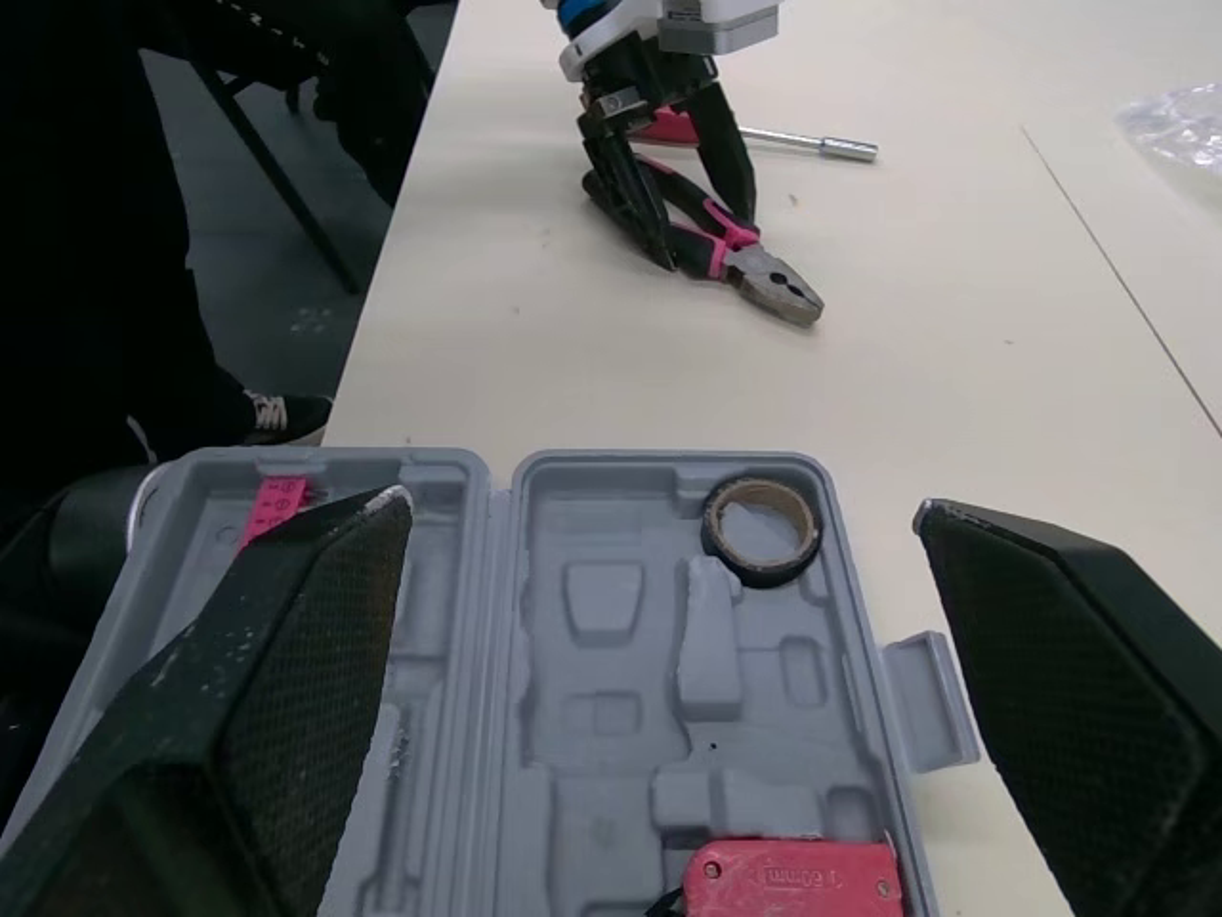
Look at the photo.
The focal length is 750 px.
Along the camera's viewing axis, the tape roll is 11 inches out.
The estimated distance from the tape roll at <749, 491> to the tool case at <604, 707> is 4 inches.
